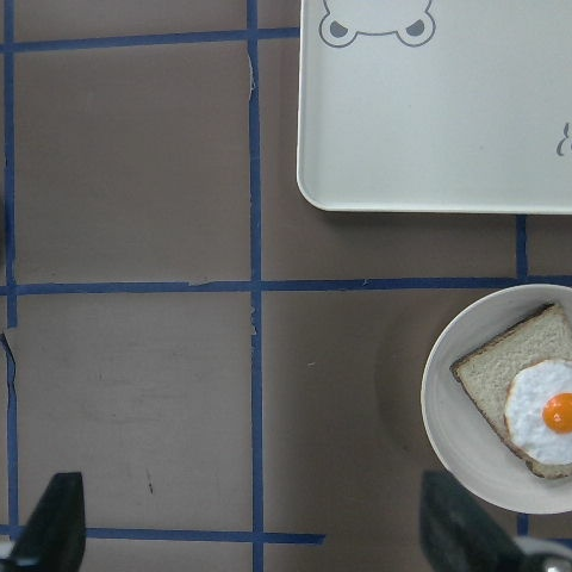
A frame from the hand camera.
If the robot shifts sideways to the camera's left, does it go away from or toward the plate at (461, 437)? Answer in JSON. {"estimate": "away from"}
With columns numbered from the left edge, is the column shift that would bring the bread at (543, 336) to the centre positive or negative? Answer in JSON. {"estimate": "negative"}
